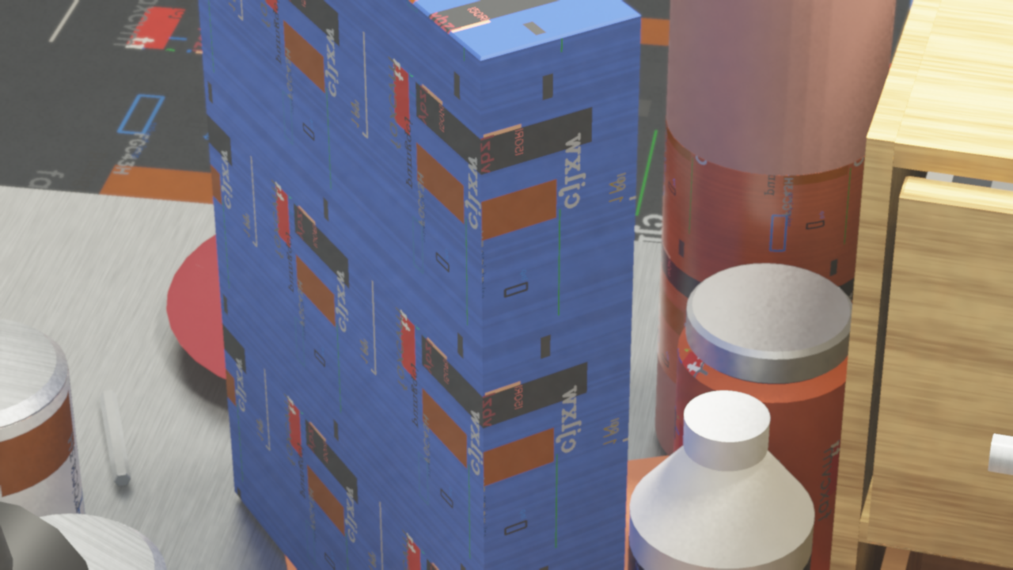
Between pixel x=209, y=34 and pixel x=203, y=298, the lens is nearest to pixel x=209, y=34.
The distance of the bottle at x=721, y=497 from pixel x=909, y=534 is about 101 mm.
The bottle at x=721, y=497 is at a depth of 932 mm.
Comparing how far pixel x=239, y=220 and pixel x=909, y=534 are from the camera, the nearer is pixel x=909, y=534.
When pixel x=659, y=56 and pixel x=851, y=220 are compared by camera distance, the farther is pixel x=659, y=56.
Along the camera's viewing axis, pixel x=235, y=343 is 1066 mm out.
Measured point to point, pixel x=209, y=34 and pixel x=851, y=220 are 267 mm apart.
